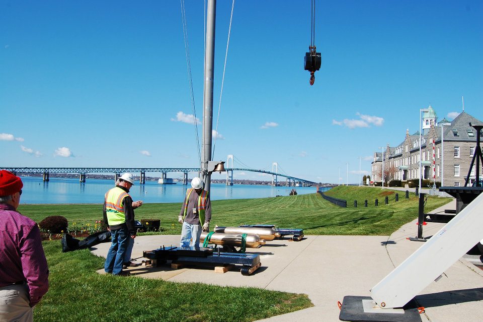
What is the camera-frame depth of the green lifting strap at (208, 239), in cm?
954.7
